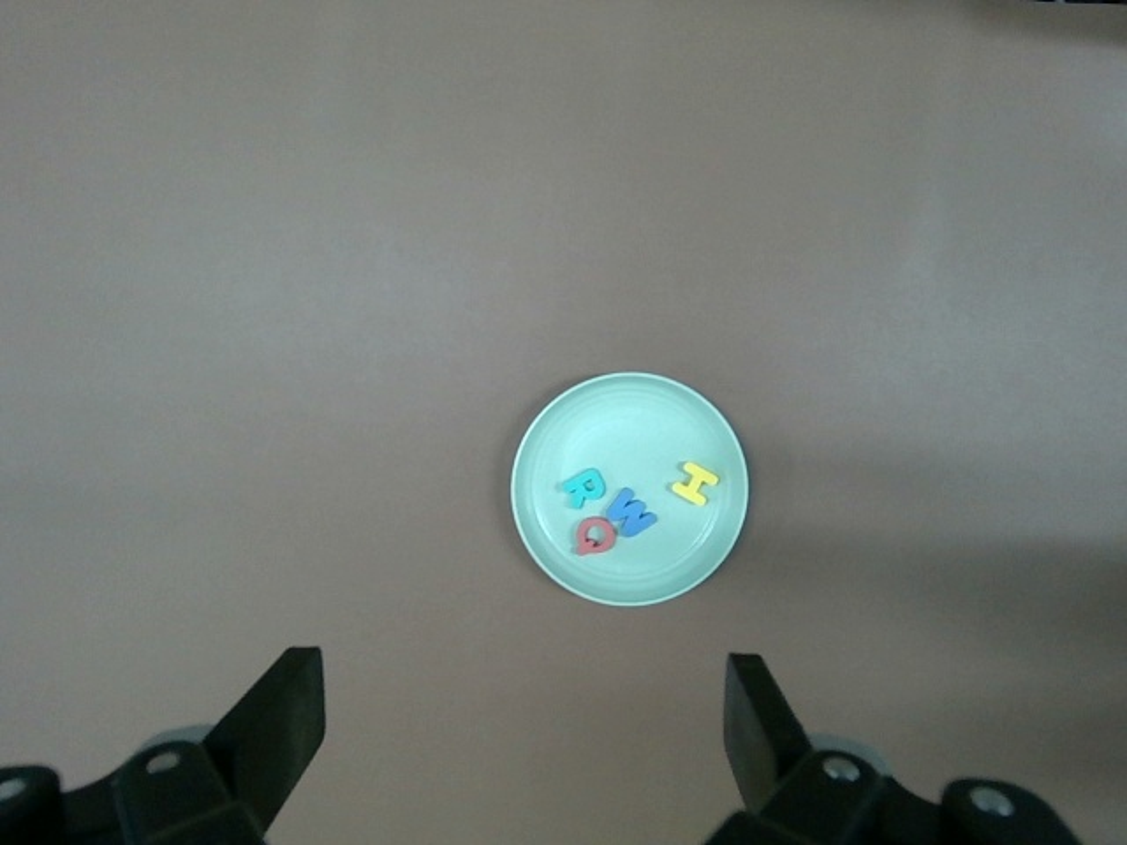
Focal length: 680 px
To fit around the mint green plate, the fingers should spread 201 millimeters.
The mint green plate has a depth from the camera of 594 millimeters.
